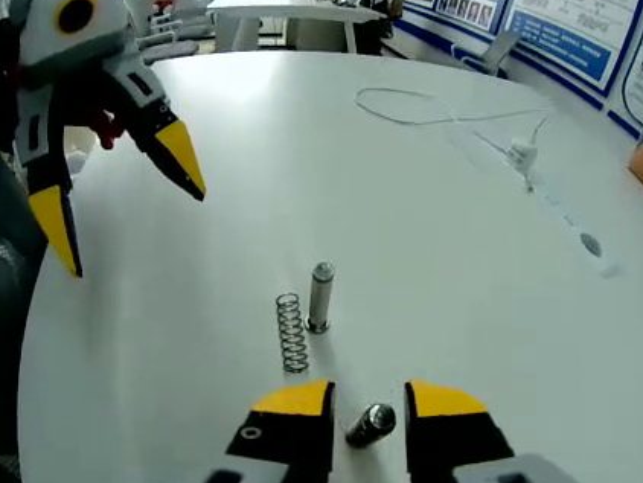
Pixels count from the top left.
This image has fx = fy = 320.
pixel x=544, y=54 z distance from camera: 166 cm.
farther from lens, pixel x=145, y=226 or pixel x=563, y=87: Pixel x=563, y=87.
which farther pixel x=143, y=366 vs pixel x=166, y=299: Pixel x=166, y=299.
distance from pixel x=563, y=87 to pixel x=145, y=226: 253 cm.
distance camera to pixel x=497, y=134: 48 cm.
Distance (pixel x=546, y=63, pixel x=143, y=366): 271 cm.
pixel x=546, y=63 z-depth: 168 cm.
